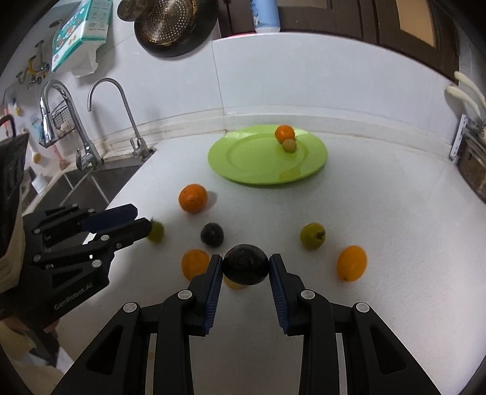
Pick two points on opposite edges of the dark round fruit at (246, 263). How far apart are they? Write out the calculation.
Physical size ~ 2.5 cm
Endpoints: (242, 284), (250, 244)
Apparent size = sqrt((250 - 242)**2 + (284 - 244)**2) = 41 px
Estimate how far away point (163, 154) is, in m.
0.412
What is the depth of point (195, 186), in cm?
24.4
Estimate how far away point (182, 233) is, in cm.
23.2
